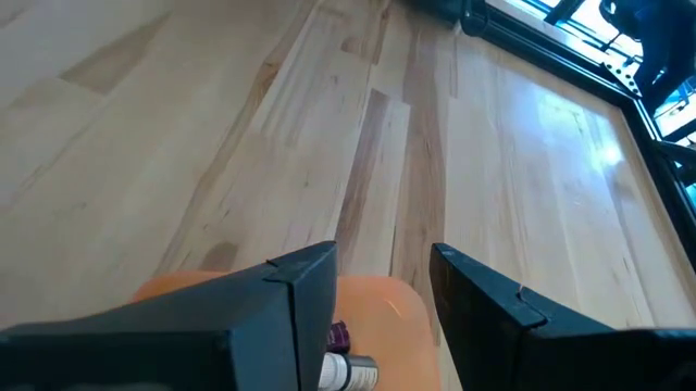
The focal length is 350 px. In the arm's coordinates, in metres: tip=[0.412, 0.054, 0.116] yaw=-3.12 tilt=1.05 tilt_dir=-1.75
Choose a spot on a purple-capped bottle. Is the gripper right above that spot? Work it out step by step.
Purple-capped bottle: at (339, 332)
Where the gripper would land: (302, 350)
Error right in the image ≈ 0.017 m
Error up in the image ≈ 0.007 m
Image right, in the arm's axes = (cos(yaw), sin(yaw)) = (cos(-3.12), sin(-3.12)) = (-1.000, -0.022)
Image up, in the arm's axes = (-sin(yaw), cos(yaw)) = (0.022, -1.000)
Move = error right × image right + error up × image up = 0.017 × (-1.000, -0.022) + 0.007 × (0.022, -1.000) = (-0.017, -0.007) m
New position = tip + move = (0.412, 0.054) + (-0.017, -0.007) = (0.395, 0.047) m
Distance to move = √((-0.017)² + (-0.007)²) = 0.018 m
Lined up (within 0.02 m)? 0.018 < 0.02, so yes
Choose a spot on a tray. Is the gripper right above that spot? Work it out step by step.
Tray: at (370, 295)
Where the gripper would land: (302, 350)
Error right in the image ≈ 0.025 m
Error up in the image ≈ 0.019 m
Image right, in the arm's axes = (cos(yaw), sin(yaw)) = (cos(-3.12), sin(-3.12)) = (-1.000, -0.022)
Image up, in the arm's axes = (-sin(yaw), cos(yaw)) = (0.022, -1.000)
Move = error right × image right + error up × image up = 0.025 × (-1.000, -0.022) + 0.019 × (0.022, -1.000) = (-0.025, -0.020) m
New position = tip + move = (0.412, 0.054) + (-0.025, -0.020) = (0.387, 0.034) m
Distance to move = √((-0.025)² + (-0.020)²) = 0.032 m
Lined up (within 0.02 m)? 0.032 ≥ 0.02, so no
